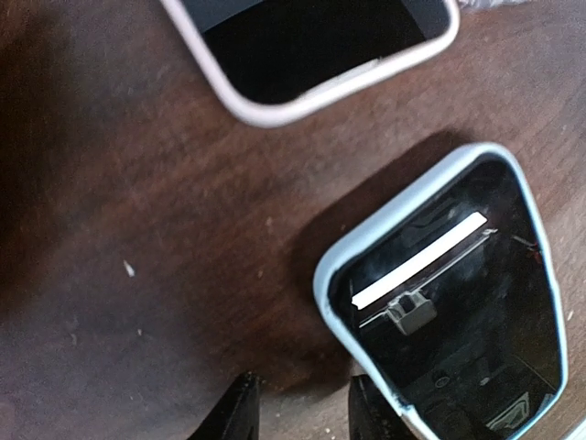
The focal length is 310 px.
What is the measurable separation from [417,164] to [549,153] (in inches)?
2.60

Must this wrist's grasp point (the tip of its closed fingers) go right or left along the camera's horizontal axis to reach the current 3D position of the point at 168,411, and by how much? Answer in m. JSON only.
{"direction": "left", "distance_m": 0.050}

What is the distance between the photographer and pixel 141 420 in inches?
3.70

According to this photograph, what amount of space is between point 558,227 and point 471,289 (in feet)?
0.201

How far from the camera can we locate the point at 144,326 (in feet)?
0.286

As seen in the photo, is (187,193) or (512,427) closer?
(187,193)

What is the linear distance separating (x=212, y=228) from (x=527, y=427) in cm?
18.5

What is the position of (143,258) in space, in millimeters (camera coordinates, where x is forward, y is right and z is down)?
(83, -47, 9)

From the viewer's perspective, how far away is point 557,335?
0.100 m

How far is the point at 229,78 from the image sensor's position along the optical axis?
0.222 ft

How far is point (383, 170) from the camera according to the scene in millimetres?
87

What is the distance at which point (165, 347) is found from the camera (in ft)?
0.293

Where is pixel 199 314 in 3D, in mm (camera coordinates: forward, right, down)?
(89, -31, 26)

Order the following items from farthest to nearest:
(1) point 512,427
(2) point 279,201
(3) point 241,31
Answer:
(1) point 512,427 > (2) point 279,201 > (3) point 241,31

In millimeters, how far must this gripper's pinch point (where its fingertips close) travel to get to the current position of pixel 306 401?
11

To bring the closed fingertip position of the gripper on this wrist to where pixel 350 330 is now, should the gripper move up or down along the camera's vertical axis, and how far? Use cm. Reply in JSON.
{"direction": "up", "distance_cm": 2.4}

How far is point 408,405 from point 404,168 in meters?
0.082

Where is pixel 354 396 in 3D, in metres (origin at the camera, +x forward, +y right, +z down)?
(0.086, 0.017, 0.052)

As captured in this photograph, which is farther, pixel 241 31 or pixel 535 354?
pixel 535 354

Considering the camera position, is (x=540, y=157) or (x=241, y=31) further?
(x=540, y=157)

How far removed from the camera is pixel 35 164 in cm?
7.3

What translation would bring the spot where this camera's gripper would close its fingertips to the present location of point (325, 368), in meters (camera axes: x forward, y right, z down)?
(0.004, 0.007, -0.006)

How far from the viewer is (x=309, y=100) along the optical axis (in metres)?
0.071

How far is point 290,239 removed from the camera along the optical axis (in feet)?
0.287

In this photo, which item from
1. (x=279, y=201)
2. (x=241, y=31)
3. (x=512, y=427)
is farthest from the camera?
(x=512, y=427)

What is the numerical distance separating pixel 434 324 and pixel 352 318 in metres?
0.028
